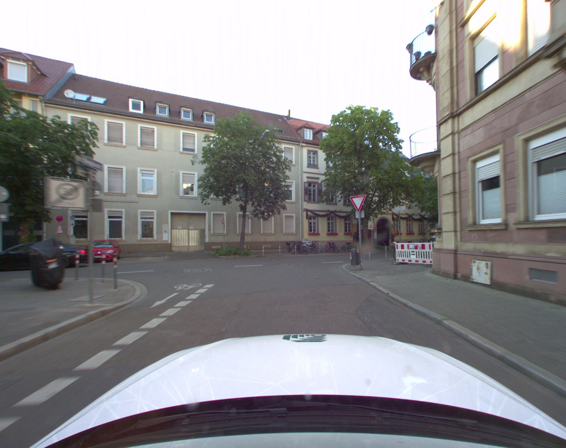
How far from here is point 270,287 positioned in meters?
7.79

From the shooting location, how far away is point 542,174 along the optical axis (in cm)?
596

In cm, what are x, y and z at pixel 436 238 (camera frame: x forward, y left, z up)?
(931, -563, -53)

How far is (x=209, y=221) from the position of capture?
26345mm

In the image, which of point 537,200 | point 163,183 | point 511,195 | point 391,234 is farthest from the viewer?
point 391,234

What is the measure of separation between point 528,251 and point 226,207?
2422 centimetres

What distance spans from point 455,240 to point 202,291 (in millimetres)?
7903

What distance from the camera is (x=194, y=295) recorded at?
7.24 m

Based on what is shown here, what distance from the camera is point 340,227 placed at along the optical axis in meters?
31.7

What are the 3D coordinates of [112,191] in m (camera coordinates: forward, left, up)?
(23.80, 14.46, 2.68)

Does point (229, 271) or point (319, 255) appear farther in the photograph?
point (319, 255)

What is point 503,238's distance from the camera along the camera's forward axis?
6.27m

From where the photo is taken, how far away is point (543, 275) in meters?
5.16

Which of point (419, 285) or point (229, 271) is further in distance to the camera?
point (229, 271)

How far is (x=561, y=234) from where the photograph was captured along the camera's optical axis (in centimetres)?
486

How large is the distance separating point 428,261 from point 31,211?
21483mm

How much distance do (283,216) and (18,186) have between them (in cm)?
1983

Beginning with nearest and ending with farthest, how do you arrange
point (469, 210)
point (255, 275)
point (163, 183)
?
point (469, 210)
point (255, 275)
point (163, 183)

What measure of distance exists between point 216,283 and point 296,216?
21279 millimetres

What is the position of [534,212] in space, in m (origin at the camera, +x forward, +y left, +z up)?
(5.66, -5.73, 0.25)

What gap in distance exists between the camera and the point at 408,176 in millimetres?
24433

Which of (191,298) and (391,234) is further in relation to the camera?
(391,234)

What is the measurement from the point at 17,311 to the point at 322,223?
89.1 ft
